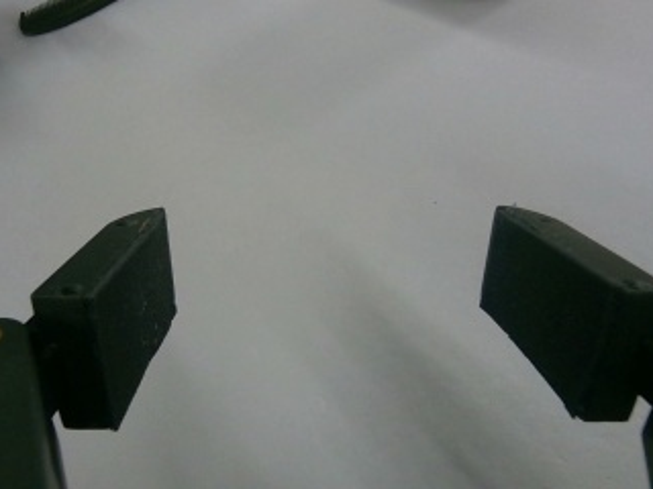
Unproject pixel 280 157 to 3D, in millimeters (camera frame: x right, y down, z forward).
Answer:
(-22, -41, 209)

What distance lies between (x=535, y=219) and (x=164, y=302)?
84 millimetres

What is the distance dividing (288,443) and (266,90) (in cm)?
18.0

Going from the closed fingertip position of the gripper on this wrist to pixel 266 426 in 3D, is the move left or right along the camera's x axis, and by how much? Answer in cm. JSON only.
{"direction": "left", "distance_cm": 2.1}

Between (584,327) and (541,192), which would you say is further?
(541,192)

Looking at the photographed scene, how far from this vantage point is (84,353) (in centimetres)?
6.9

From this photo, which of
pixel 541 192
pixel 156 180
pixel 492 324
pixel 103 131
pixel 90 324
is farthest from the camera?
pixel 103 131

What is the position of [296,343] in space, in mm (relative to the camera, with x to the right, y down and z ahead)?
(-11, 35, 156)

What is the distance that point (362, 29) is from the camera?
254mm

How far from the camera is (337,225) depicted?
18.1cm

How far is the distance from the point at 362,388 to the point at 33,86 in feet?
1.026

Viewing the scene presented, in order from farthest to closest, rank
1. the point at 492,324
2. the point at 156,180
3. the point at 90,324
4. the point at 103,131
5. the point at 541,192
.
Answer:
1. the point at 103,131
2. the point at 156,180
3. the point at 541,192
4. the point at 492,324
5. the point at 90,324

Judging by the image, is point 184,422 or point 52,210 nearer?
point 184,422

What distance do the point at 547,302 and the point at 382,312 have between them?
0.240ft

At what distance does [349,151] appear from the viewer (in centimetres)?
20.3

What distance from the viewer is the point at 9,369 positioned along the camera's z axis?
0.195 ft

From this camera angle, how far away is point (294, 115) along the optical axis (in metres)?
0.224

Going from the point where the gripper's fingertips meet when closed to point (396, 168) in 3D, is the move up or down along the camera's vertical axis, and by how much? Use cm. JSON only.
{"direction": "up", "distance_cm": 4.1}

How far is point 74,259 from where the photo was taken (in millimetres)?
79

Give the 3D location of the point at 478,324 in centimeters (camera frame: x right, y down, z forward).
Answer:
(4.9, 2.6, 14.7)

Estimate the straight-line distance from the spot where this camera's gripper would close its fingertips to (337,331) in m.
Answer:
0.048

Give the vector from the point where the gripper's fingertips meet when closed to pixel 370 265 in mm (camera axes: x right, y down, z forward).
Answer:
(15, 0, 55)

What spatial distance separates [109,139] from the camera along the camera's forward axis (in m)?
0.245

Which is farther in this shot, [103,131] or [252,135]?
[103,131]

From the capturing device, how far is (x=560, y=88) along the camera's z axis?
199 mm

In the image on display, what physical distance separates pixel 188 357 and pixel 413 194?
4.25 inches

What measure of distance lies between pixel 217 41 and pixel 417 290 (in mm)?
215
